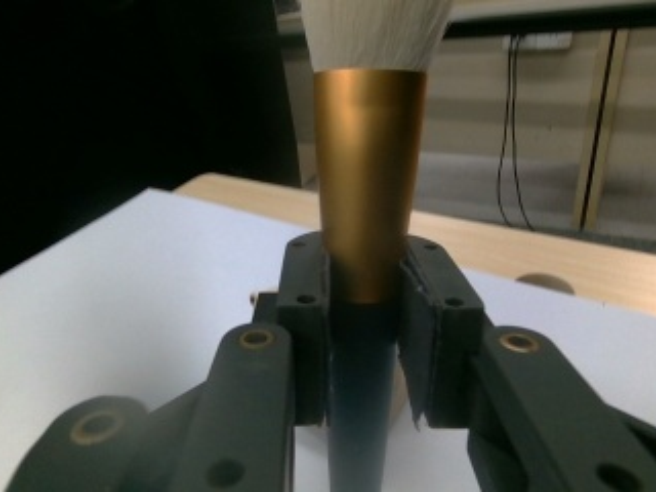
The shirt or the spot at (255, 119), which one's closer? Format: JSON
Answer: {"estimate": null}
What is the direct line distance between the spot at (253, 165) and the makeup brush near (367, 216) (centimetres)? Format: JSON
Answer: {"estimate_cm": 149}
